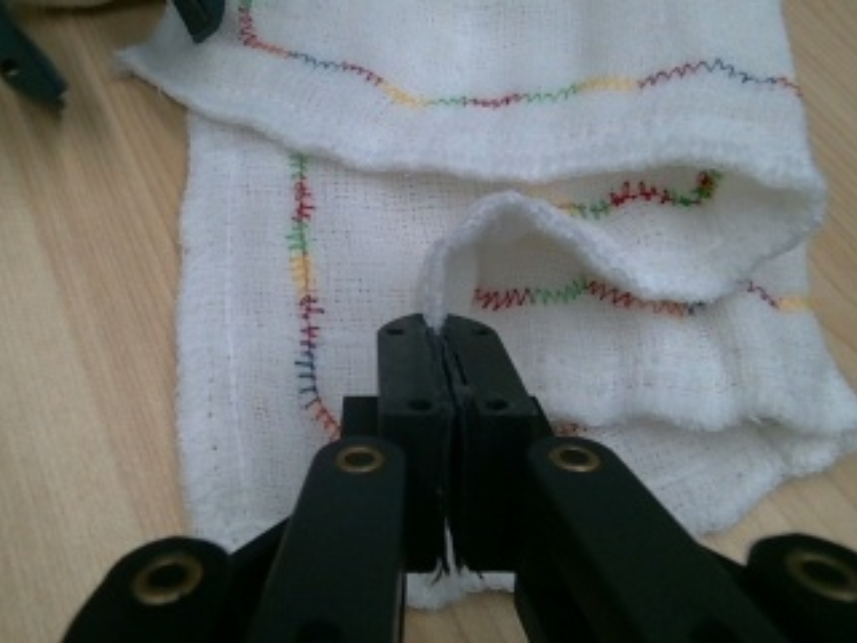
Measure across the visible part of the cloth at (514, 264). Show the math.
Real size ≈ 15.0 cm
Opposite edges: (184, 274), (805, 256)
Size in pixels = √((805 - 184)² + (274 - 256)²) = 621 px
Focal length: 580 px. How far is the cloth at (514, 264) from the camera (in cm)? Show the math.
Depth = focal length × real size / size in pixels = 580 × 15.0 / 621 = 14.0 cm
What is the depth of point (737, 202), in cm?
12.3
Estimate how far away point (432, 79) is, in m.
0.153
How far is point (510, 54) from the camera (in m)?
0.153
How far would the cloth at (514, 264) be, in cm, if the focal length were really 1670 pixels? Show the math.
Depth = focal length × real size / size in pixels = 1670 × 15.0 / 621 = 40.3 cm
